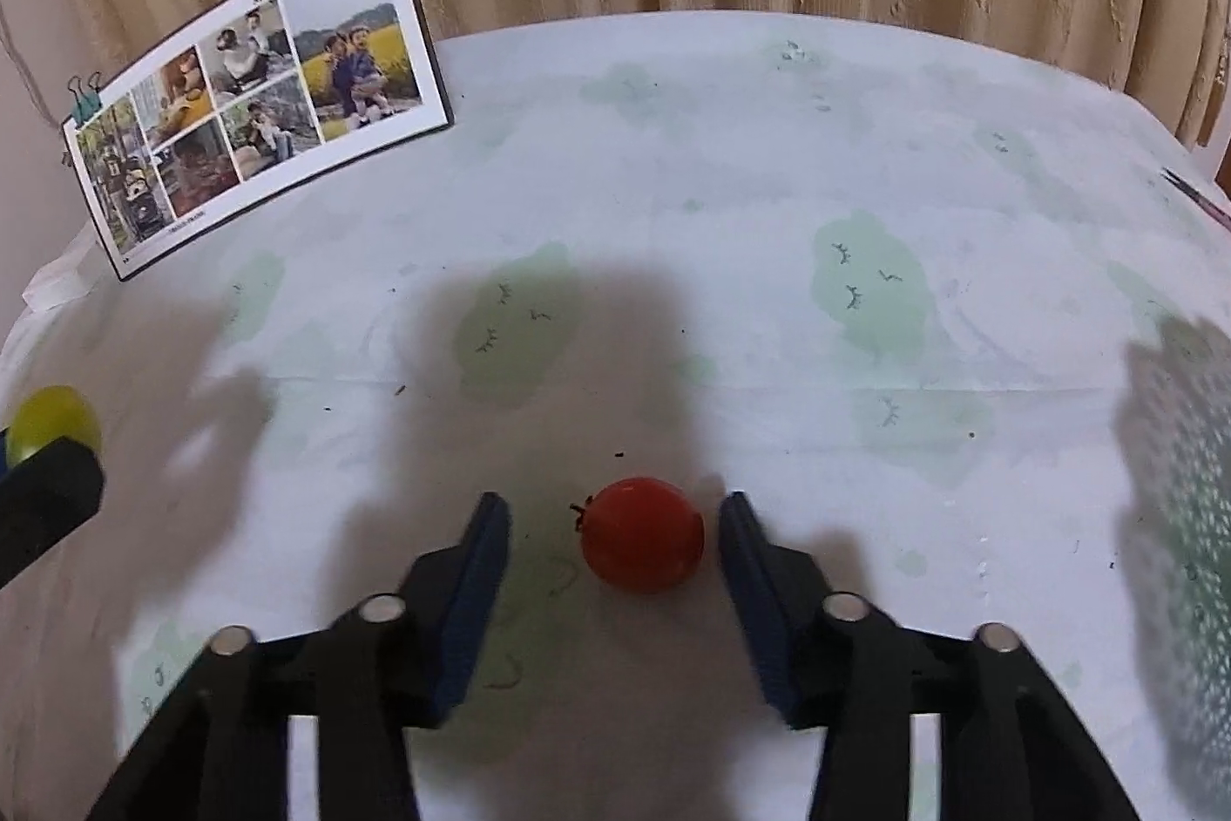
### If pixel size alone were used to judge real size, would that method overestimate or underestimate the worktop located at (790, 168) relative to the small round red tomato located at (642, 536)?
underestimate

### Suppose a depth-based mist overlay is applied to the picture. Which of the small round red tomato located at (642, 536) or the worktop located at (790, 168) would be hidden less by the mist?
the small round red tomato

